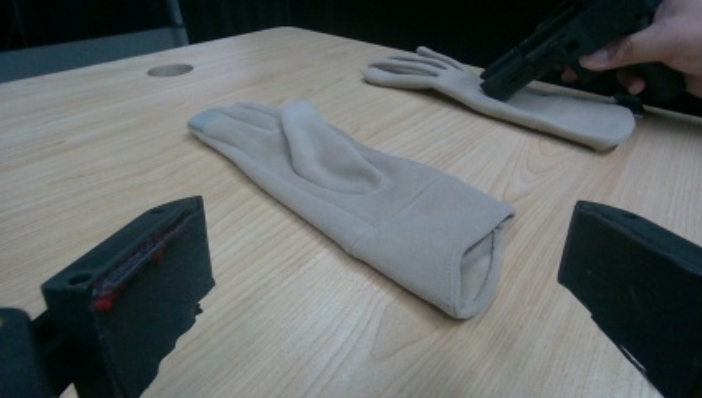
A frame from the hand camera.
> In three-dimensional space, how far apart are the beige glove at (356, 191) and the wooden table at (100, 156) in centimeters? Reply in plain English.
Around 18.7 cm, point to point.
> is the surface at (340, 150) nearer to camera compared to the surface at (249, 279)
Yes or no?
no
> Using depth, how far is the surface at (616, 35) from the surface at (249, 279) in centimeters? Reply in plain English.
Approximately 30.2 cm.
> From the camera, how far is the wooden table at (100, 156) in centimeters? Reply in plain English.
Roughly 25.5 cm from the viewpoint.
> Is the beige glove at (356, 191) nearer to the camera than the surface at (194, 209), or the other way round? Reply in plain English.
It's the surface at (194, 209).
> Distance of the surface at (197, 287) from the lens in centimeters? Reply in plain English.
Roughly 8.4 cm from the viewpoint.
